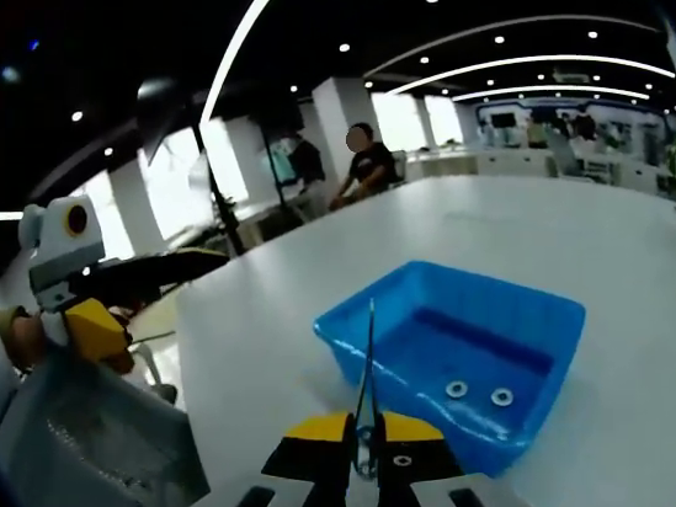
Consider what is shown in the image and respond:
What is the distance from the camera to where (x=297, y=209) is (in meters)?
2.23

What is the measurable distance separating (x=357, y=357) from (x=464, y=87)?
6438mm

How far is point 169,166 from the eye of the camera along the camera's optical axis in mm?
3304

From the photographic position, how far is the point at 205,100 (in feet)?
9.37

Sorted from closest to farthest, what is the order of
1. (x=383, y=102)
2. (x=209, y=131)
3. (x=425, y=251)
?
(x=425, y=251), (x=209, y=131), (x=383, y=102)

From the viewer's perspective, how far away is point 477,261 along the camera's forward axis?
314 mm

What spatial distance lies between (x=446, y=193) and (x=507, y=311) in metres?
0.67

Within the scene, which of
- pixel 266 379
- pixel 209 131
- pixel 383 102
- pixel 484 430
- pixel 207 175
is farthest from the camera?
pixel 383 102

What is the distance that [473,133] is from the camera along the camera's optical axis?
506.9 cm

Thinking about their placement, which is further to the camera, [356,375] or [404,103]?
[404,103]

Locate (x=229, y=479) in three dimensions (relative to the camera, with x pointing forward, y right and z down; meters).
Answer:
(0.124, -0.086, 0.159)

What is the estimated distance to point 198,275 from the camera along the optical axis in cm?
20.3

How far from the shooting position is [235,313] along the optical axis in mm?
386

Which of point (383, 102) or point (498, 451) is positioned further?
point (383, 102)

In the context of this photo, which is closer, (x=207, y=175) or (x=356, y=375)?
(x=356, y=375)

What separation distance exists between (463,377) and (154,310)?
13.252 feet

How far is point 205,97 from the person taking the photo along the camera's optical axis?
278.3 cm

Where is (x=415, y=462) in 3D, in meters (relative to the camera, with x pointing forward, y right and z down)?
(0.055, 0.021, 0.059)

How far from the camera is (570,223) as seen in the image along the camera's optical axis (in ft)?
1.09

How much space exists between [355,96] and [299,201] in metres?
2.31

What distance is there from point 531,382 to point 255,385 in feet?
0.78

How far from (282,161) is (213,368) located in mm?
1780

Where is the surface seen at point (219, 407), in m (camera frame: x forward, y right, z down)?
(0.199, -0.118, 0.142)
